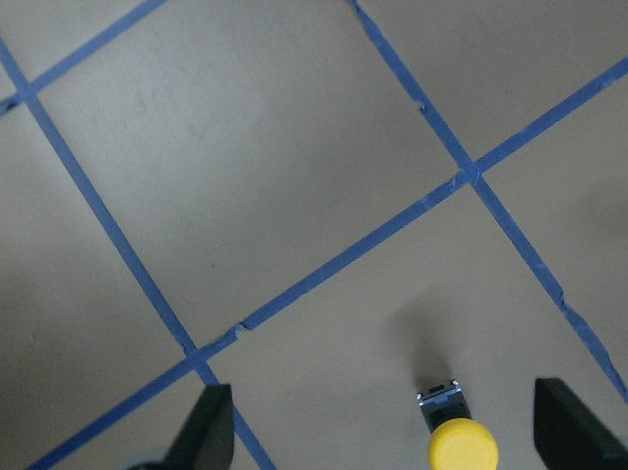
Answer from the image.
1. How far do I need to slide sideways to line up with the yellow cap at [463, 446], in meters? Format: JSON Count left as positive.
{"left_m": -0.055}
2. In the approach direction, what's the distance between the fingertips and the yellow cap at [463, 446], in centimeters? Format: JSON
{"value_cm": 10.9}
